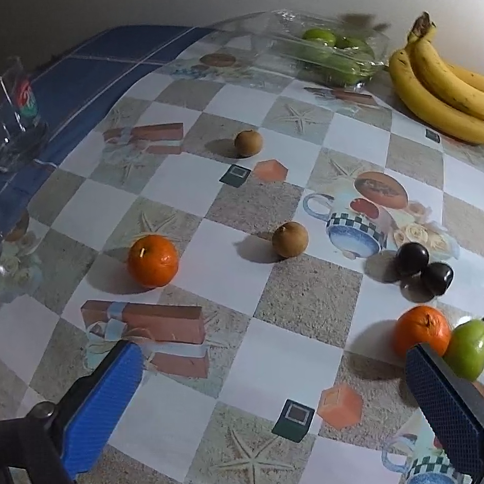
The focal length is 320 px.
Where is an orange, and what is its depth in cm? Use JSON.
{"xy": [152, 260], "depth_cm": 19.8}
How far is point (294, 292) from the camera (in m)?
0.225
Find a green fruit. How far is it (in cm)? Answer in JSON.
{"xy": [466, 355], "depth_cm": 17.4}
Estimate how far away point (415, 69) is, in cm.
32.6
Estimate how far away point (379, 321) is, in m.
0.217
